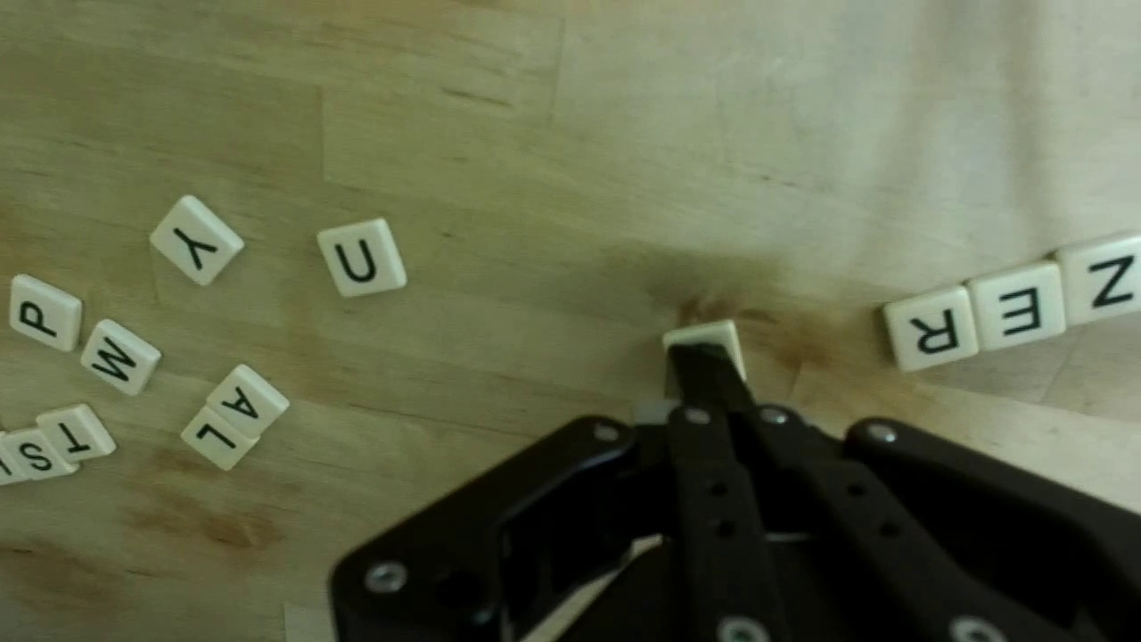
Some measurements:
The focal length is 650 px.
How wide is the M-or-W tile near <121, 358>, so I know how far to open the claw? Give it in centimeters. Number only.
2.0
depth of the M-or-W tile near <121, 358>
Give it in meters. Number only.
0.195
